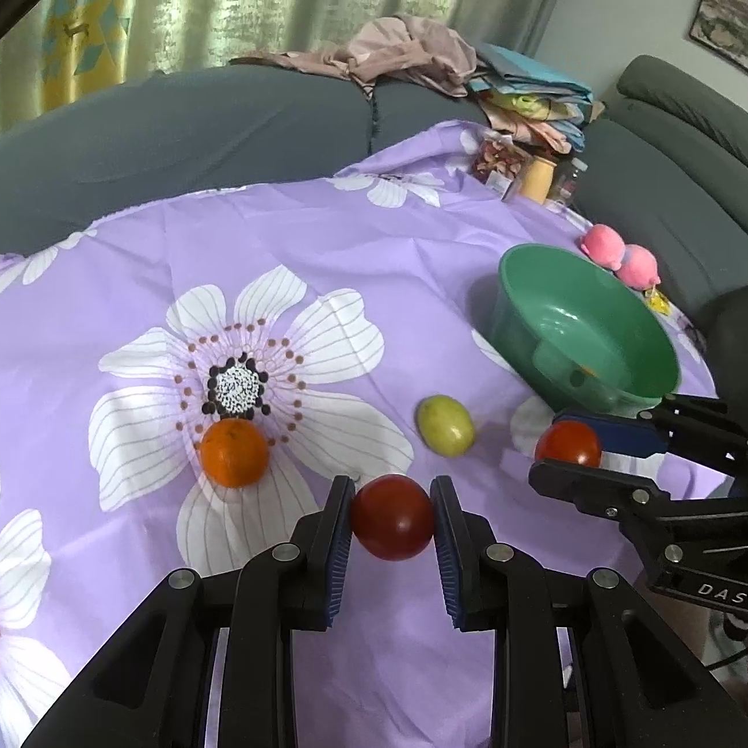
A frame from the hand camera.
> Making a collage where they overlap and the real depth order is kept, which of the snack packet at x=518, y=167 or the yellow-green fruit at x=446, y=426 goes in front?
the yellow-green fruit
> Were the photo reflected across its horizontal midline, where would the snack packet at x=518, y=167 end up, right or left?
right
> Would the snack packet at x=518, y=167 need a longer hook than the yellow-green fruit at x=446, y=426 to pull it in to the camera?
yes
